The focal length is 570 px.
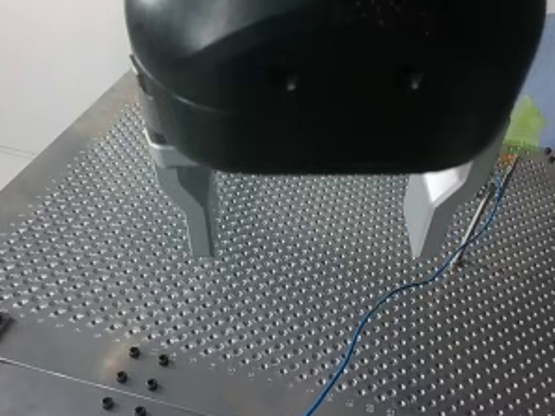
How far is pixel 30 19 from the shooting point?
1.63 meters

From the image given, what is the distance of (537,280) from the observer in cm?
74.6

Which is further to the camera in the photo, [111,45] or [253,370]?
[111,45]

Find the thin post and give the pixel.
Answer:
(475, 219)

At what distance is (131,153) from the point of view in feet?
2.75

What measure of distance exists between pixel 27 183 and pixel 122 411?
1.224 feet

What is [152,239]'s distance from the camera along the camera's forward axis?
0.69 m

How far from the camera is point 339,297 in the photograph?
66.5 cm

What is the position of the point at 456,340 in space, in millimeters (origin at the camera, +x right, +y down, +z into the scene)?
(202, 149, 639)

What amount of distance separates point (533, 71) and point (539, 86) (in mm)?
42

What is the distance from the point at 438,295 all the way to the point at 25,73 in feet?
4.96

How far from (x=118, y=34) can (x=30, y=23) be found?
0.872 ft

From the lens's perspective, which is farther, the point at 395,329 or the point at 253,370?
the point at 395,329

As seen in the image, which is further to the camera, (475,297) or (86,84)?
(86,84)

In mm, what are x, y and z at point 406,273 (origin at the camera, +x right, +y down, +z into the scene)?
(163, 83, 720)

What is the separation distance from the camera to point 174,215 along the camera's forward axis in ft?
2.42

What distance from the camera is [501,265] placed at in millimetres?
761

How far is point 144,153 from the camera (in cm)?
84.4
